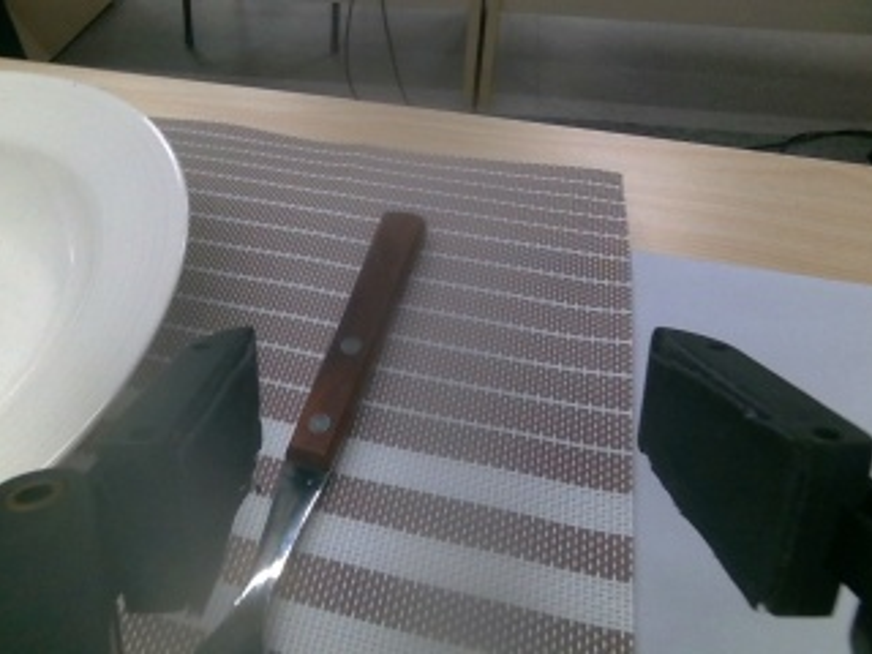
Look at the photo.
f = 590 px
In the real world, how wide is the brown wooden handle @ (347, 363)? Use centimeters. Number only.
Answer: 1.4
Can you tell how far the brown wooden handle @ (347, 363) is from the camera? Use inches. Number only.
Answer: 6.8
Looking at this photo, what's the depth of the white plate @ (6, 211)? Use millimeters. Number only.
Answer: 208
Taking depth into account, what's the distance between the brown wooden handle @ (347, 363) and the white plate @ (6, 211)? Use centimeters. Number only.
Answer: 13.8
